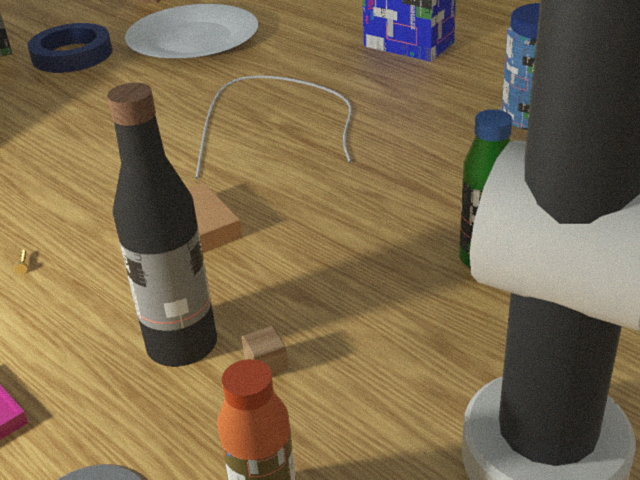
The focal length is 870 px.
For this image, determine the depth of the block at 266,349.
The depth of the block at 266,349 is 26.5 in.
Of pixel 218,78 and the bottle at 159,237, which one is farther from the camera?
Out of the bottle at 159,237 and pixel 218,78, the one further from the camera is pixel 218,78.
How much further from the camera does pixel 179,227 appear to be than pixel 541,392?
From the viewpoint, pixel 179,227 is farther than pixel 541,392 by approximately 4.1 in.
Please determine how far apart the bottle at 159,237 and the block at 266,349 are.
Taking depth into account, the bottle at 159,237 and the block at 266,349 are 4.9 in apart.
